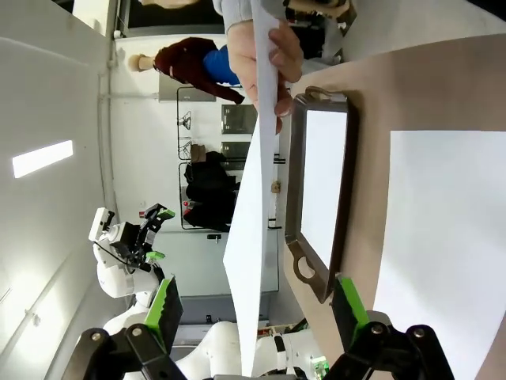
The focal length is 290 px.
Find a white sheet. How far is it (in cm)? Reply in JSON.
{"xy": [326, 131], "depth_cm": 52.6}
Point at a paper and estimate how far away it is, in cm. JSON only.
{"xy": [441, 281], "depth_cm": 24.8}
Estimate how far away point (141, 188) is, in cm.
406.7
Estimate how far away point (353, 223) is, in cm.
44.8
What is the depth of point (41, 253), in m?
2.04
